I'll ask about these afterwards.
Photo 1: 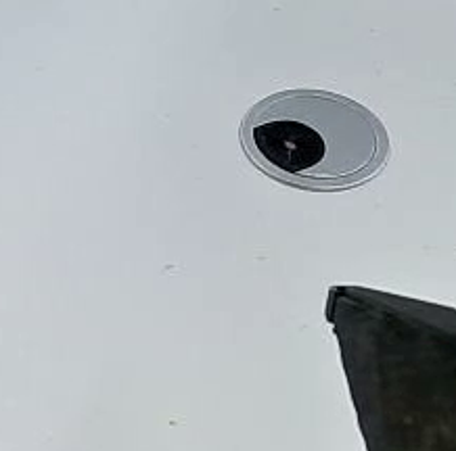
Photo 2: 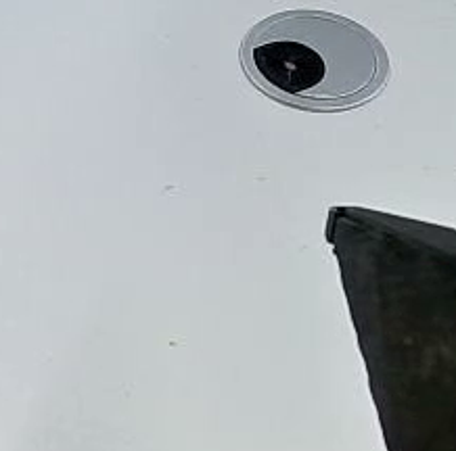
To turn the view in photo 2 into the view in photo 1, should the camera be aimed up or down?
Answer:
up
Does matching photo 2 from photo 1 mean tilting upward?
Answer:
no
